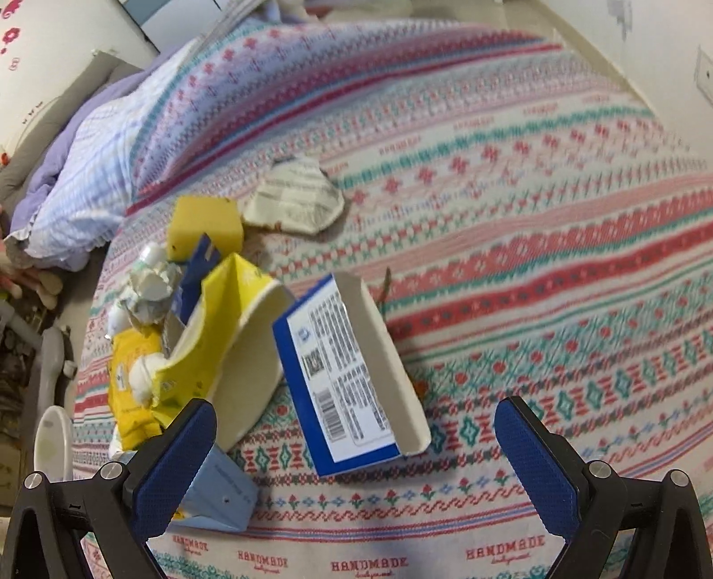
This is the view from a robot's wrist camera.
- Which is nearer to us in this shot, point (344, 458) or point (457, 245)?
- Point (344, 458)
- Which is nearer to the camera, would you say: point (378, 492) or point (487, 81)?
- Point (378, 492)
- the camera and point (114, 213) less than 300 mm apart? Write 1 for yes and 0 for no.
- 0
- Going by depth from the camera, is point (280, 504) the nearer one relative to point (399, 59)? Write 1 for yes and 0 for no.
- 1
